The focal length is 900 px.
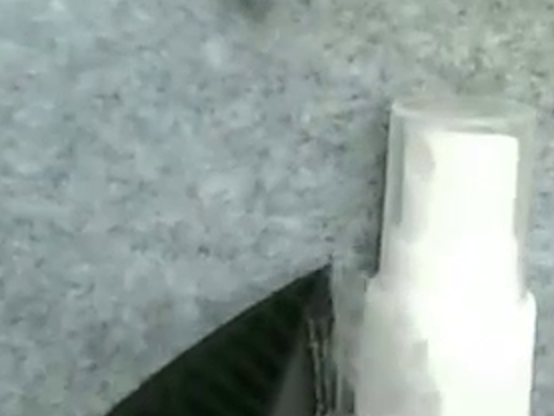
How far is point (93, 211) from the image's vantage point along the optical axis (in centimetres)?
11.8

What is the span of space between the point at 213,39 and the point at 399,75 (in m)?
0.024

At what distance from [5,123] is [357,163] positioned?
0.044m

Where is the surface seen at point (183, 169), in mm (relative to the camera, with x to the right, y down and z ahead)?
(-12, -5, 117)

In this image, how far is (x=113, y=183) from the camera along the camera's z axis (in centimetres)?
11.7

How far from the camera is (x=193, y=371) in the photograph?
0.110m

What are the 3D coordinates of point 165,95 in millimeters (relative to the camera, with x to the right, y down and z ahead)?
(-14, -14, 114)

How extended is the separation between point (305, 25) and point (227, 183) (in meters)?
0.023

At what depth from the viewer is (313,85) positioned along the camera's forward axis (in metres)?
0.114

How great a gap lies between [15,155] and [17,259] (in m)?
0.014

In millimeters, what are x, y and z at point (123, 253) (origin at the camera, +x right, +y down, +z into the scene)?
(-20, 6, 120)

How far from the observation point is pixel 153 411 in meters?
0.103

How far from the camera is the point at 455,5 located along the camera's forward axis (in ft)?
0.368

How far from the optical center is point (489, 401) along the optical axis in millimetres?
116

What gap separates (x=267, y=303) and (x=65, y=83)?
0.038m

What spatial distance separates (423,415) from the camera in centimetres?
11.7

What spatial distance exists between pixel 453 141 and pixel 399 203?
0.039 feet

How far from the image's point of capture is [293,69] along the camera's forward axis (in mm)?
114
